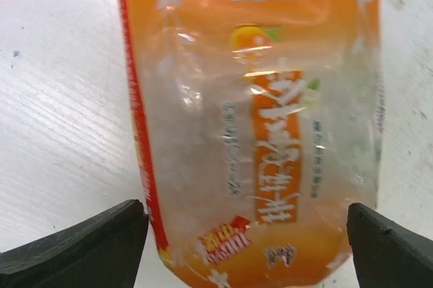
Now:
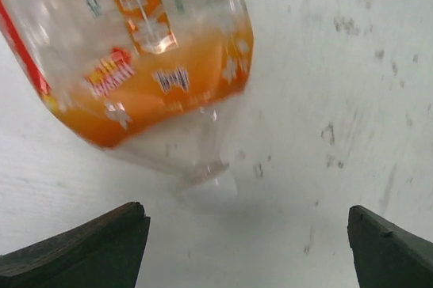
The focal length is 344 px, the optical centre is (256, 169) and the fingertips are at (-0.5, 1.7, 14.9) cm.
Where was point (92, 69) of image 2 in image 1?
[210, 235]
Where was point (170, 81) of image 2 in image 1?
[277, 257]
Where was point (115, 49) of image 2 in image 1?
[238, 221]
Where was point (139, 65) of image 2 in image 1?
[255, 237]
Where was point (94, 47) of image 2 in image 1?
[219, 217]
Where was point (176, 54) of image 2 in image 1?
[292, 232]
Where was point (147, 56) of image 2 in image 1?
[264, 228]
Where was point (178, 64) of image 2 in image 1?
[290, 244]
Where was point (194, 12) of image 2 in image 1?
[325, 200]
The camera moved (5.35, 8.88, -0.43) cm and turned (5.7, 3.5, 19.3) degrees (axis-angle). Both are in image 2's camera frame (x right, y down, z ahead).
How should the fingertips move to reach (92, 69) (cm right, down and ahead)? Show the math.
In image 1: (210, 235)
Lens distortion: small
Without the rotation = (210, 235) rotated by (-5.7, -3.5, -19.3) degrees = (218, 287)
Shift in y = 287 - 69 = 218 px
Pixels from centre = 287 - 169 = 118 px
Depth = (focal length * move down - pixels from centre * move ahead) / shift = (344 * 8.88 - 118 * (-0.43)) / 218 = (3054.72 - (-50.74)) / 218 = 3105.46 / 218 = 14.2 cm
Right of the camera = (x - centre x) * depth / focal length = (92 - 256) * 14.2 / 344 = -6.8 cm
Down from the camera = (y - centre y) * depth / focal length = (69 - 169) * 14.2 / 344 = -4.1 cm
From the fingertips = (right, down, depth) - fingertips = (-6.8, -4.1, 14.2) - (-0.5, 1.7, 14.9) = (-6.3, -5.8, -0.7) cm
Between the fingers? no
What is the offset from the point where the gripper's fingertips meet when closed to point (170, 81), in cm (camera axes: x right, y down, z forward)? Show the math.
In image 1: (277, 257)
Lens distortion: small
Without the rotation = (277, 257) rotated by (-5.7, -3.5, -19.3) degrees = (291, 285)
Shift in y = 285 - 81 = 204 px
Pixels from centre = 285 - 169 = 116 px
Depth = (focal length * move down - pixels from centre * move ahead) / shift = (344 * 8.88 - 116 * (-0.43)) / 204 = (3054.72 - (-49.88)) / 204 = 3104.6 / 204 = 15.2 cm
Right of the camera = (x - centre x) * depth / focal length = (170 - 256) * 15.2 / 344 = -3.8 cm
Down from the camera = (y - centre y) * depth / focal length = (81 - 169) * 15.2 / 344 = -3.9 cm
From the fingertips = (right, down, depth) - fingertips = (-3.8, -3.9, 15.2) - (-0.5, 1.7, 14.9) = (-3.3, -5.6, 0.3) cm
Between the fingers? no
